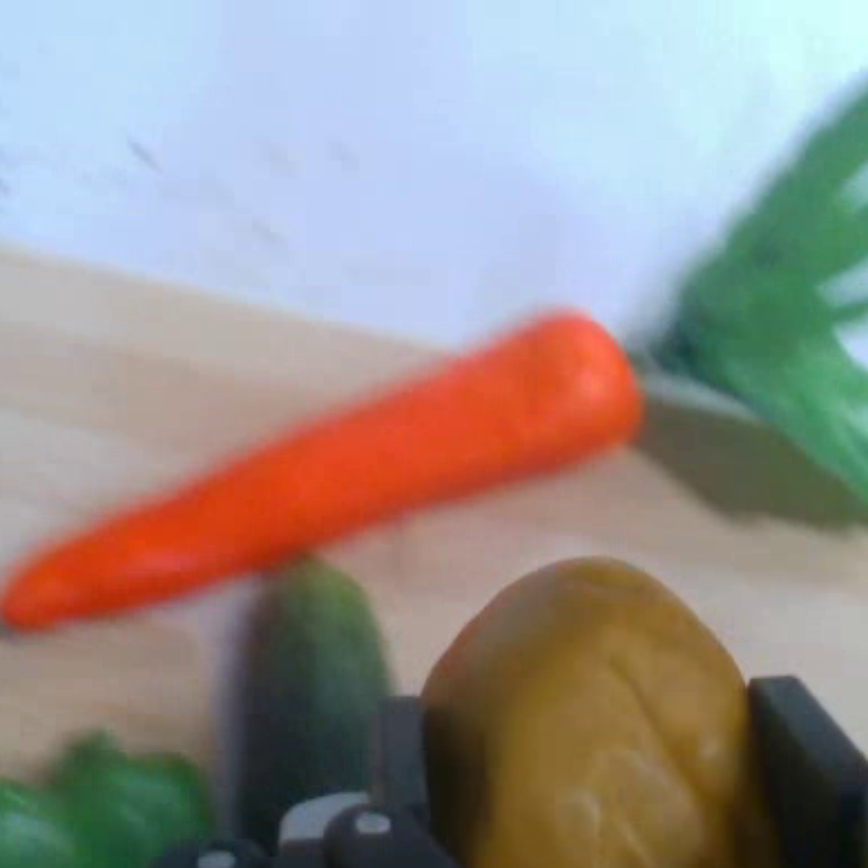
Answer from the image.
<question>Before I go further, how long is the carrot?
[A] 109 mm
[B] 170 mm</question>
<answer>B</answer>
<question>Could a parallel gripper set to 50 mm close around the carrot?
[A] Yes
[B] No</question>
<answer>A</answer>
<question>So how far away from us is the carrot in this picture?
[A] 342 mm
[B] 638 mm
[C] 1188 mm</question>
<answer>A</answer>
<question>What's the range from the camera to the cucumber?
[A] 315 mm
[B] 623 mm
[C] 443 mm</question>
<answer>A</answer>
